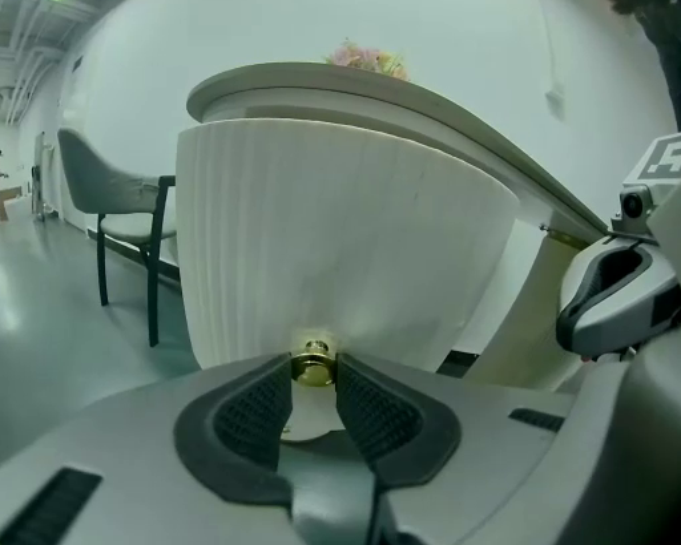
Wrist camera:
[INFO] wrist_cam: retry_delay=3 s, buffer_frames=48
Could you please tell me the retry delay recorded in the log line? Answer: 3 s
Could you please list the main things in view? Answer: There are gripper fingers, a gold-coloured knob, a pale curved panel, a tabletop, flowers, a chair and another gripper-like device.
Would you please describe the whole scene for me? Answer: A gripper with dark, textured fingers is in front of a pale, curved panel, with a shiny gold-coloured knob between its fingers. Behind the panel are a rounded tabletop and some flowers against a white wall. The room has a smooth, shiny floor, and another gripper-like device is visible on the right.
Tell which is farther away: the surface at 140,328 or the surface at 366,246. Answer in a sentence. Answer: Comparing how far the surface at 140,328 and the surface at 366,246 are from the camera, the farther is the surface at 140,328.
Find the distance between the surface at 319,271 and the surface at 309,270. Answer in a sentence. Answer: The direct distance between the surface at 319,271 and the surface at 309,270 works out to 0.6 centimetres.
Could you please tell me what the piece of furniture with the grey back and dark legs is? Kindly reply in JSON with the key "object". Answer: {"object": "chair"}
